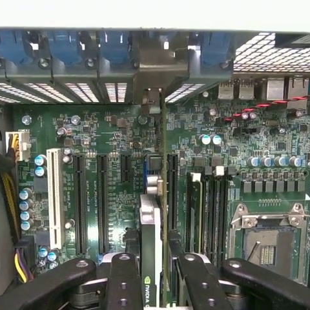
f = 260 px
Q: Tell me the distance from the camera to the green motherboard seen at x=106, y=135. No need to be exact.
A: 22 centimetres
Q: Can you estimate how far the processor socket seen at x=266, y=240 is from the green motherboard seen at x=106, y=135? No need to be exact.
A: 18 centimetres
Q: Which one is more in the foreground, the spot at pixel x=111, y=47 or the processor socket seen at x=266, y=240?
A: The spot at pixel x=111, y=47
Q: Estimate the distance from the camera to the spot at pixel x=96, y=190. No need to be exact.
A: 22 centimetres
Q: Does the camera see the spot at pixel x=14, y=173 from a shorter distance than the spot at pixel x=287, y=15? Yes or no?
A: No
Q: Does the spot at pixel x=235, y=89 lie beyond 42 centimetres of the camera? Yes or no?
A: No
